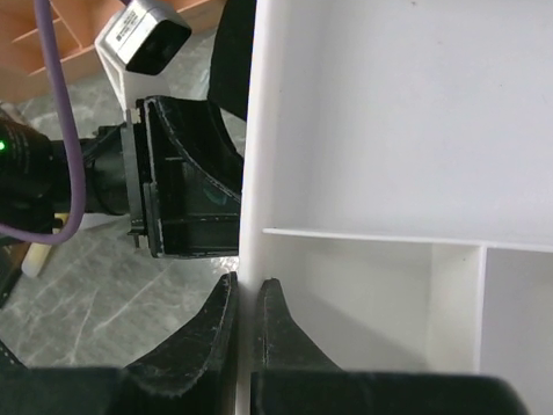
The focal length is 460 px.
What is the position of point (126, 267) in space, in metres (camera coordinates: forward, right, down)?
(0.483, -0.161, 0.064)

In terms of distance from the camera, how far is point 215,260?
442 mm

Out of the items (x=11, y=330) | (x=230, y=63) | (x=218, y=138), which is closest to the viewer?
(x=218, y=138)

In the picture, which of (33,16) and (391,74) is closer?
(391,74)

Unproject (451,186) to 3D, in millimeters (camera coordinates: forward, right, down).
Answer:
(168, 64, -8)

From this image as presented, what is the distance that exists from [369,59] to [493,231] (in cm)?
7.7

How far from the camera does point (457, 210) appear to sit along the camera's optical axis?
0.551 feet

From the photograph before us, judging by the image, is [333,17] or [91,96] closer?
[333,17]

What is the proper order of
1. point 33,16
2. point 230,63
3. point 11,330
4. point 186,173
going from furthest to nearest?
point 11,330, point 33,16, point 230,63, point 186,173

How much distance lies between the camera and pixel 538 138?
0.17 meters

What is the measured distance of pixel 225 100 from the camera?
0.43 m

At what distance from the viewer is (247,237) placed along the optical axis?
0.14 metres

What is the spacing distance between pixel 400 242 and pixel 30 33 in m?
0.48

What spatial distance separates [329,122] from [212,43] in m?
0.33

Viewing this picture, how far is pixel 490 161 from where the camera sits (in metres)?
0.17

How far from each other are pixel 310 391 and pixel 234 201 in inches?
9.99

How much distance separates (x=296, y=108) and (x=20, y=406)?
0.457ft

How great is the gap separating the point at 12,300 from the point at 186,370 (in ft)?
1.90

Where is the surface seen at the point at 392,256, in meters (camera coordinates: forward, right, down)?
(0.172, 0.044, 0.019)

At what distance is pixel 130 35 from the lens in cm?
28.0

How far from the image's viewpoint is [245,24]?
0.40m

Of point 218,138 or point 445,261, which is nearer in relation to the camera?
point 445,261

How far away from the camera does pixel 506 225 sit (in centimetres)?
16.9
